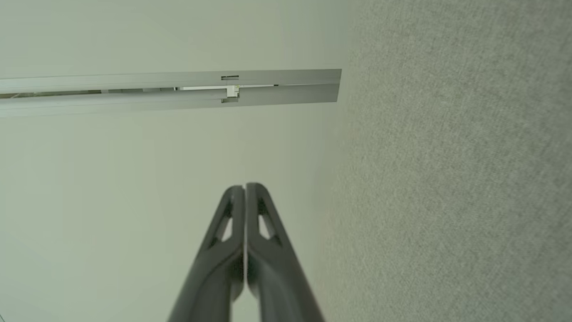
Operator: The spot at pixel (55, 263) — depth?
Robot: 847 mm
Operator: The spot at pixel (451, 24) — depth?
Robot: 210 mm
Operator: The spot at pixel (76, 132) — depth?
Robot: 687 mm
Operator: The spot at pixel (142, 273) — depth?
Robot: 928 mm
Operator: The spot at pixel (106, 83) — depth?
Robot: 664 mm
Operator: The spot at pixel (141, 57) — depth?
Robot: 656 mm
